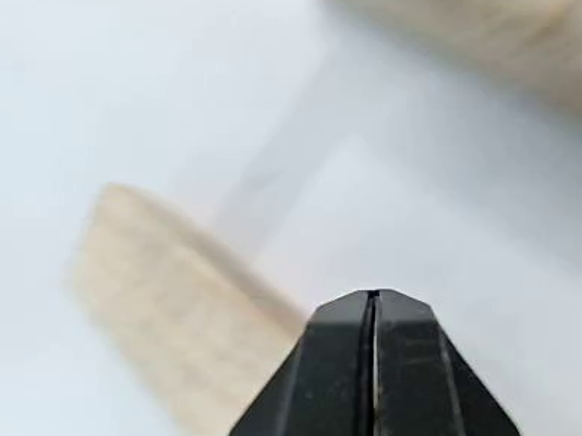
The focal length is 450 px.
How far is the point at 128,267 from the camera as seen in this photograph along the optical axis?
138 mm

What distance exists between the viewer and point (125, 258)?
0.460 feet

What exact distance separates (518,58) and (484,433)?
0.074 m

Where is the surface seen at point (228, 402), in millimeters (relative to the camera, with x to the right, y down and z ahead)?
(-15, 43, 105)

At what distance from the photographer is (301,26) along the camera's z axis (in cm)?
14.6

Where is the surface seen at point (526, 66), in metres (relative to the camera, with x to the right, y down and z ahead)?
(0.047, -0.031, 0.088)

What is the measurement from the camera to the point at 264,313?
10.5 cm

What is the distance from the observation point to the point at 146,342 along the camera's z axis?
0.127 meters

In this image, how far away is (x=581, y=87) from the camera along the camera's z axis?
79mm

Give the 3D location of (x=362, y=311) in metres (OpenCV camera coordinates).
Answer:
(0.013, 0.018, 0.082)

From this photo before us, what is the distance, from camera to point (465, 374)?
6.0cm

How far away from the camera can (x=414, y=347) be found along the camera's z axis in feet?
0.219

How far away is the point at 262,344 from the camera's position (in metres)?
0.101

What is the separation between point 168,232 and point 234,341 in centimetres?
3.9
